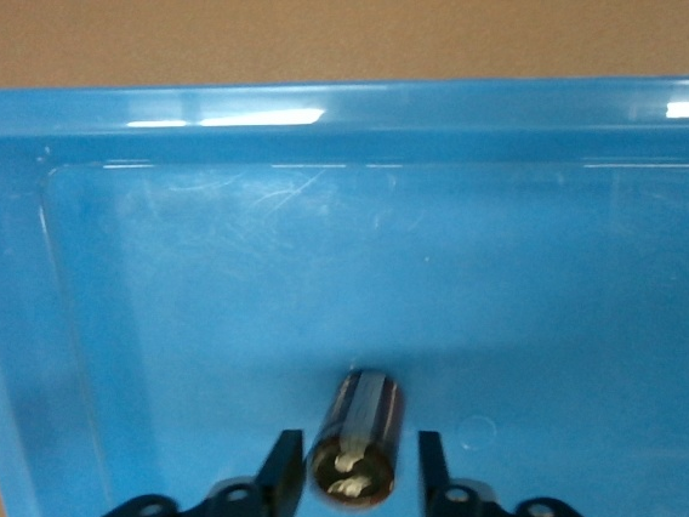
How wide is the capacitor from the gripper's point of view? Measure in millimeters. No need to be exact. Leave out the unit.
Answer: 26
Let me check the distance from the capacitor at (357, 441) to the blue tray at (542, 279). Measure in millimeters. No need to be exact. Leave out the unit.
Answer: 89
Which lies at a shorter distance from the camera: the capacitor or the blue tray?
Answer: capacitor
